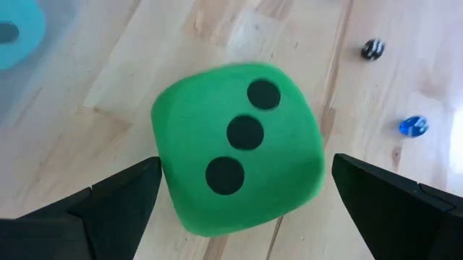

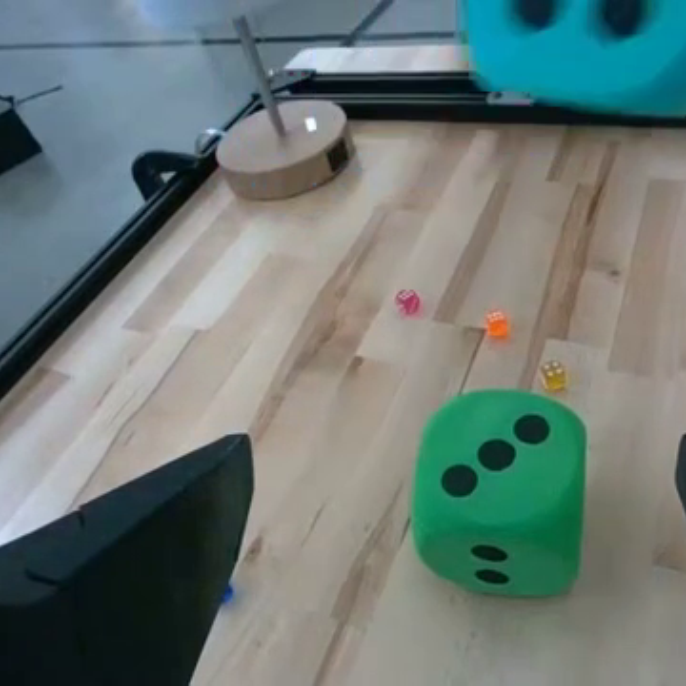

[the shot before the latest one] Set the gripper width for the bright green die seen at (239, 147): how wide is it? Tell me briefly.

Looks like 7.5 centimeters.

